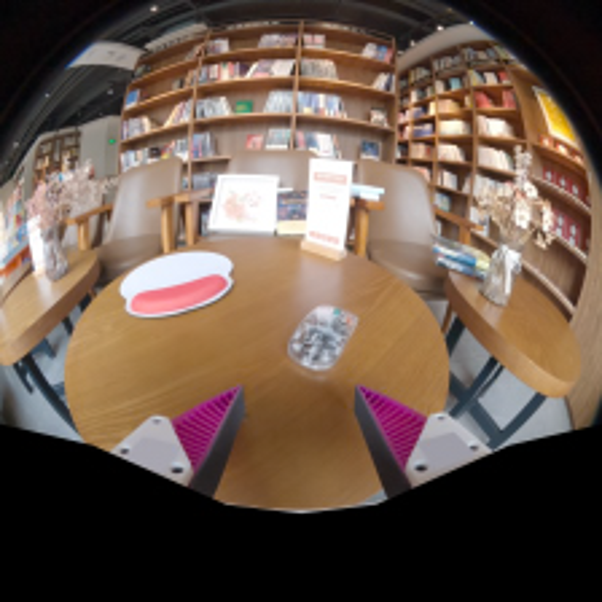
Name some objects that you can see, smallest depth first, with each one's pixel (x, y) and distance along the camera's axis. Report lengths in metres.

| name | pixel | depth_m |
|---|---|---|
| white sign stand | [326, 202] | 0.484 |
| book | [477, 259] | 0.534 |
| book | [442, 262] | 0.545 |
| brown leather chair | [133, 237] | 0.965 |
| framed picture | [243, 202] | 0.982 |
| book | [291, 205] | 0.992 |
| brown leather chair | [291, 167] | 1.025 |
| brown leather chair | [399, 235] | 1.097 |
| book | [243, 106] | 1.531 |
| book | [278, 138] | 1.590 |
| book | [369, 149] | 1.749 |
| book | [253, 141] | 1.784 |

